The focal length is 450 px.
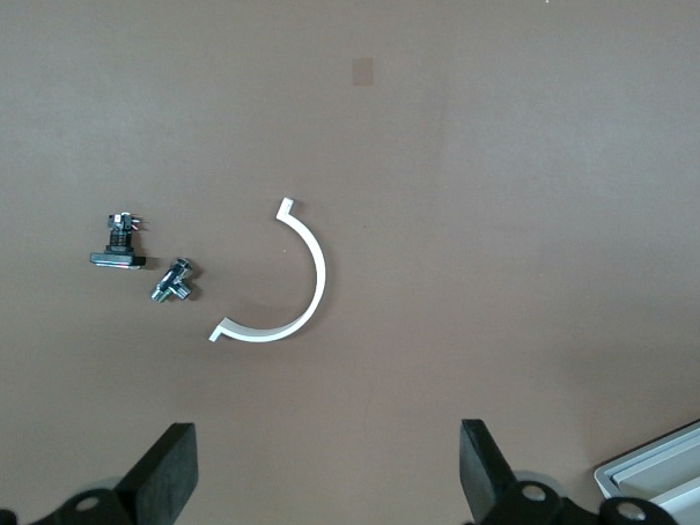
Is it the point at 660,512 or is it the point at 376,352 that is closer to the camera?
the point at 660,512

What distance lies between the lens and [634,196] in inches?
20.17

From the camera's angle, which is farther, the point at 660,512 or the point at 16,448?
the point at 16,448

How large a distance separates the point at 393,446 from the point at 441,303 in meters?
0.197

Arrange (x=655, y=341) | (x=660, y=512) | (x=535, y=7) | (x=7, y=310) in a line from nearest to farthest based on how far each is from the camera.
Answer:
1. (x=660, y=512)
2. (x=535, y=7)
3. (x=655, y=341)
4. (x=7, y=310)

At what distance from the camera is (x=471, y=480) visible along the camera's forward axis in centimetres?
13.4

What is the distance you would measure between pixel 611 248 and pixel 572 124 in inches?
6.02

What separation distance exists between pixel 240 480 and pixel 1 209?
0.453 metres

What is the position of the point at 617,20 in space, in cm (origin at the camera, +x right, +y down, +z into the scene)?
(29.6, -26.8, 48.5)

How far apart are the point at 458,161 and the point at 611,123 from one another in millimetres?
178

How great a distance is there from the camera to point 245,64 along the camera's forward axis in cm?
51.3

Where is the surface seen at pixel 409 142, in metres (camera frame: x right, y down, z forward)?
(0.068, -0.138, 0.517)

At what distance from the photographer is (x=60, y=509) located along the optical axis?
105 mm

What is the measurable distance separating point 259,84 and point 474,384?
44.3 centimetres

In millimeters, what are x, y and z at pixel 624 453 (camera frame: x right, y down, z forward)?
(348, 243, 557)

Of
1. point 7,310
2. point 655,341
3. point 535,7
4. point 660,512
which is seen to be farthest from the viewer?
point 7,310

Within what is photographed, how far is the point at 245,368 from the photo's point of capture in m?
0.568

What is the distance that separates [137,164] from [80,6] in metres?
0.185

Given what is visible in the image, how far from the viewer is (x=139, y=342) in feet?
1.869

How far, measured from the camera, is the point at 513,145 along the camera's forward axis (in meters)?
0.511

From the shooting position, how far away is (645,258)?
0.522 meters

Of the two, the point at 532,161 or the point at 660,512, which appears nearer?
the point at 660,512

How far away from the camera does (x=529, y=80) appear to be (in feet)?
1.640
